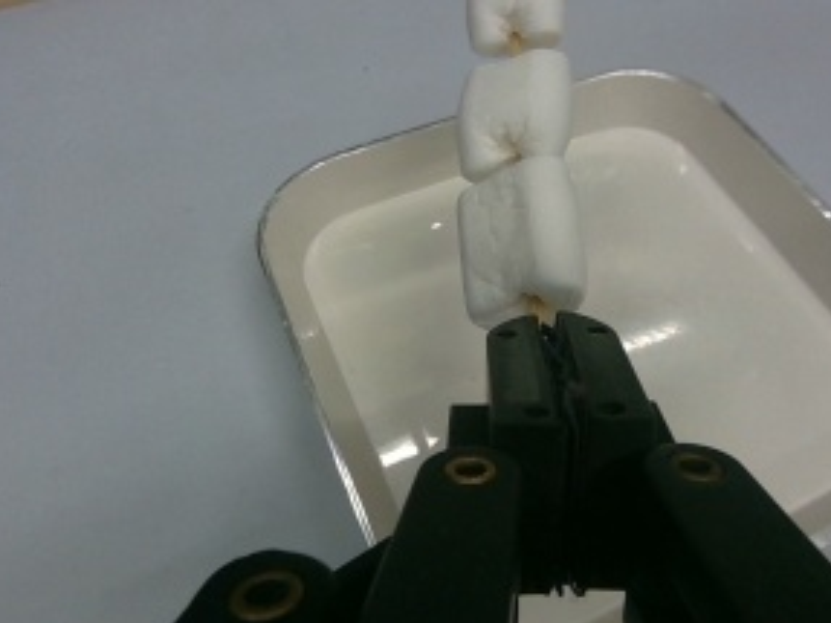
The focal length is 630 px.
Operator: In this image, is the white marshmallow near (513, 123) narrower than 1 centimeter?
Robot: No.
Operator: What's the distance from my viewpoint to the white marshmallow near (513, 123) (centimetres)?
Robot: Approximately 11.0 centimeters.
